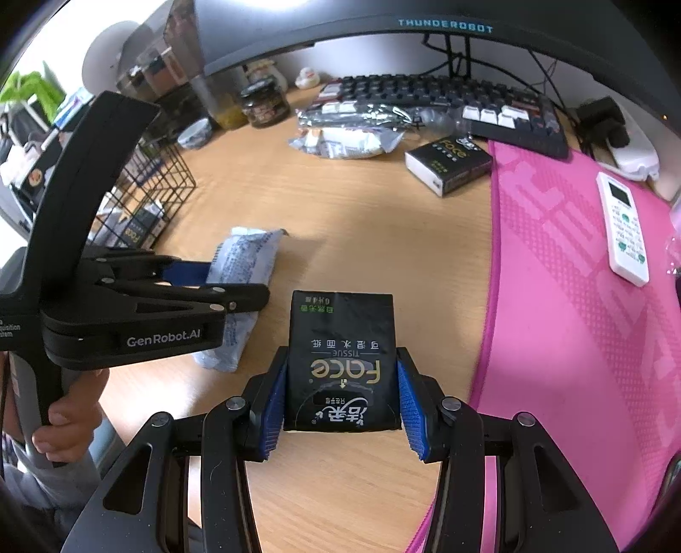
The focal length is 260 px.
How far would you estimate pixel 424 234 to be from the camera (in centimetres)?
17.1

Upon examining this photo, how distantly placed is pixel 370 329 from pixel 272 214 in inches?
5.93

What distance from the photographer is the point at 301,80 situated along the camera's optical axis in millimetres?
340

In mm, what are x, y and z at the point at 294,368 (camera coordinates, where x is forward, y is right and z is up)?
(102, -18, -33)

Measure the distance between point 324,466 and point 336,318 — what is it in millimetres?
88

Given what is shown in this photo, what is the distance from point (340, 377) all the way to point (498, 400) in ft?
0.293

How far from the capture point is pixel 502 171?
0.175m

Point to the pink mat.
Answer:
(574, 340)

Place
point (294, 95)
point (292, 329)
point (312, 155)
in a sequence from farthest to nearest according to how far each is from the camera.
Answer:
point (294, 95) > point (312, 155) > point (292, 329)

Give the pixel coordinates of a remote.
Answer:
(623, 227)

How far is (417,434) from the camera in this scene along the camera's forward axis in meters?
0.072

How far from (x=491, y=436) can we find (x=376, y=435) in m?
0.075

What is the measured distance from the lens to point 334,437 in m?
0.129

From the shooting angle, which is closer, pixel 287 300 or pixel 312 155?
pixel 287 300

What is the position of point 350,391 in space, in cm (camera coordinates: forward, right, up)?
(9.9, 0.4, -4.2)

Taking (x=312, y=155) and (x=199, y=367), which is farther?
(x=312, y=155)

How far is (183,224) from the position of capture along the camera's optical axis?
0.252 m

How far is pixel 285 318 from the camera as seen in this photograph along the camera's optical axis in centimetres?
16.8

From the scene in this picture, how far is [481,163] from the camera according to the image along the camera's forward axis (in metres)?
0.168
